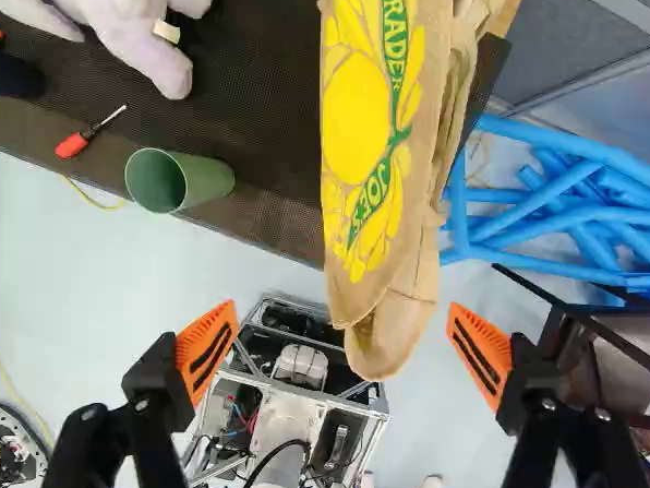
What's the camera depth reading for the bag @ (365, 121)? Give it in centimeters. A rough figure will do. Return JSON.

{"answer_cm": 34}

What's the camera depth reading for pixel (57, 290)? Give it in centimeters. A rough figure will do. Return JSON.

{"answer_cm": 138}

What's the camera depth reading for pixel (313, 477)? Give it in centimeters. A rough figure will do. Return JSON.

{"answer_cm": 77}

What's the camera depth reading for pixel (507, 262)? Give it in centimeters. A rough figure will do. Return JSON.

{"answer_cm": 98}

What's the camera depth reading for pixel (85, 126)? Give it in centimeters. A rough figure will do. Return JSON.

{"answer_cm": 53}

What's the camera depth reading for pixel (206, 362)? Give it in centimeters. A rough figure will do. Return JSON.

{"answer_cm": 14}

